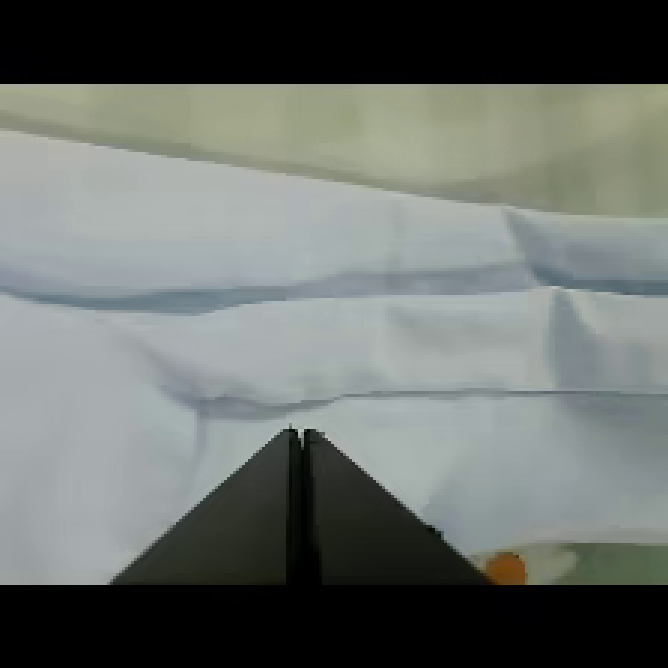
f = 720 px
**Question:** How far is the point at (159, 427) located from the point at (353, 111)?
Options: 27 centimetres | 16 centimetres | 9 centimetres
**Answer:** 16 centimetres

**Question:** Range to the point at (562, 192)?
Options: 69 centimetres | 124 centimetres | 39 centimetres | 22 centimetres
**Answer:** 39 centimetres

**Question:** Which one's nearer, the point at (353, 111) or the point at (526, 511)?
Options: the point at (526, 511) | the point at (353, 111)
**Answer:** the point at (353, 111)

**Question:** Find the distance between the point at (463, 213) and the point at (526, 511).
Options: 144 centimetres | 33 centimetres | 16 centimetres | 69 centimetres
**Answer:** 16 centimetres

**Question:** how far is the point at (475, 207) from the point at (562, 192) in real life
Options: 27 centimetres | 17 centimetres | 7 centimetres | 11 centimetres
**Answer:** 7 centimetres

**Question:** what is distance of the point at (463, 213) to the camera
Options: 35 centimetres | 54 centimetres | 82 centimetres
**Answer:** 35 centimetres

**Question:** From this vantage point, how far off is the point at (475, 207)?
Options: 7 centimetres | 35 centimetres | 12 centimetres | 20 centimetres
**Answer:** 35 centimetres

